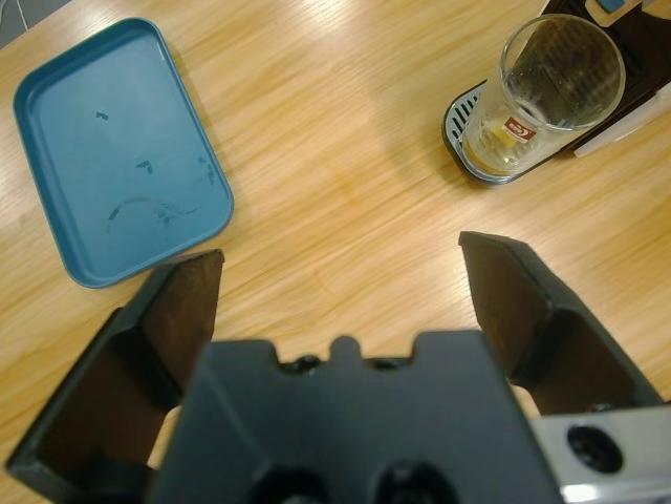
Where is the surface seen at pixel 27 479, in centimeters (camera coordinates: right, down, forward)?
(-5.3, 3.5, 4.9)

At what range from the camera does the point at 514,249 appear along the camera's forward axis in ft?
0.296

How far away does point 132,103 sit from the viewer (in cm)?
29.9

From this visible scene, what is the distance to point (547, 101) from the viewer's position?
0.219m

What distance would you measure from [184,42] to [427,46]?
234 millimetres

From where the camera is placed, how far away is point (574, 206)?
272 mm

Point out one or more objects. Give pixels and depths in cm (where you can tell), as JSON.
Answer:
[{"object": "coffee", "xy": [498, 158], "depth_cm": 21.6}, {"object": "glass", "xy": [545, 95]}, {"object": "teal tray", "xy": [110, 147], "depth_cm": 29.7}]

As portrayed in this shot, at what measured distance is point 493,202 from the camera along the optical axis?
277 millimetres

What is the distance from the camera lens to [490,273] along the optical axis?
0.327ft

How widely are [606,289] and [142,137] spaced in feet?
1.458

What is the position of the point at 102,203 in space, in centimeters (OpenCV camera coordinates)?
(-22.9, -6.6, 29.5)

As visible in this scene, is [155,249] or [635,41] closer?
[635,41]

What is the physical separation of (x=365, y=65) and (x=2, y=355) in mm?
446

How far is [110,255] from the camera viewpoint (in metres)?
0.291

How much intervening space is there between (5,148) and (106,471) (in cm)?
42.2

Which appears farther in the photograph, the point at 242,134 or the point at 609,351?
the point at 242,134

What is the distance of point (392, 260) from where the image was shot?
279mm

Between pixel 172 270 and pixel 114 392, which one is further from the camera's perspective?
pixel 172 270
